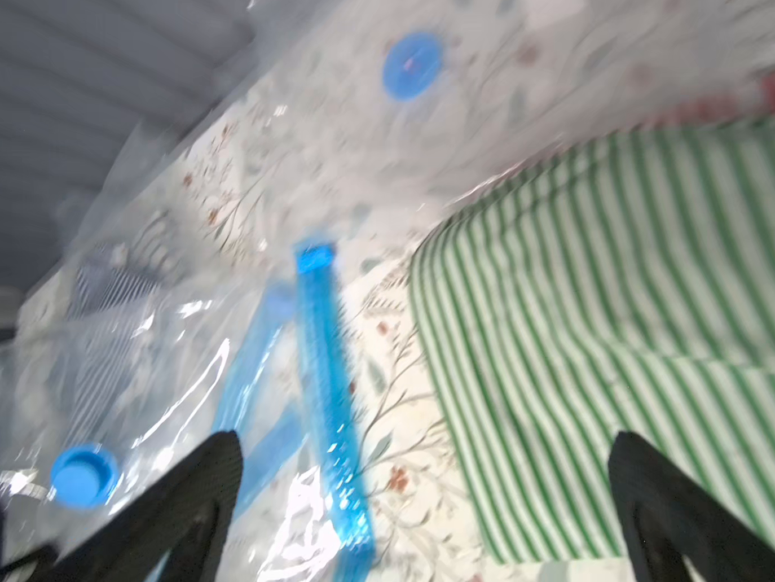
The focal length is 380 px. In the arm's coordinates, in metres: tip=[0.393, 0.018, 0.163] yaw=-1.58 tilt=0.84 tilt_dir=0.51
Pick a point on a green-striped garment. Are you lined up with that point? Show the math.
Green-striped garment: at (725, 289)
Going straight down, the gripper lands at: (534, 399)
Offset right in the image ≈ 0.079 m
Offset up in the image ≈ 0.044 m
Image right, in the arm's axes = (cos(yaw), sin(yaw)) = (cos(-1.58), sin(-1.58)) = (-0.009, -1.000)
Image up, in the arm's axes = (-sin(yaw), cos(yaw)) = (1.000, -0.009)
Move = offset right × image right + offset up × image up = 0.079 × (-0.009, -1.000) + 0.044 × (1.000, -0.009) = (0.043, -0.079) m
New position = tip + move = (0.393, 0.018) + (0.043, -0.079) = (0.436, -0.061) m
Length of the move = √(0.043² + (-0.079)²) = 0.090 m
Lined up (within 0.02 m)? 0.090 ≥ 0.02, so no
